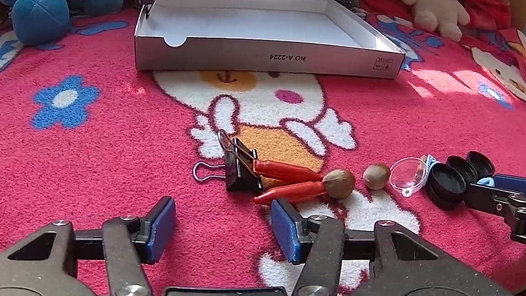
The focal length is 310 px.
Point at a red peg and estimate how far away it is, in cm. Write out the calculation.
Location: (287, 173)
Opposite edges: (252, 166), (322, 179)
Size in pixels = sqrt((322 - 252)^2 + (179 - 166)^2) = 71 px
Actual size: about 4.5 cm
Depth = focal length * actual size / size in pixels = 310 * 4.5 / 71 = 19.6 cm
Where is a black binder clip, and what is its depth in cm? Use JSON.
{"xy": [239, 177], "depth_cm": 17.7}
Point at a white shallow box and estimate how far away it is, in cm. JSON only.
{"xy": [195, 29], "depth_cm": 38.0}
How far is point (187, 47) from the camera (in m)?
0.28
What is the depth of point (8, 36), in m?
0.34
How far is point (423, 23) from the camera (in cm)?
53.0
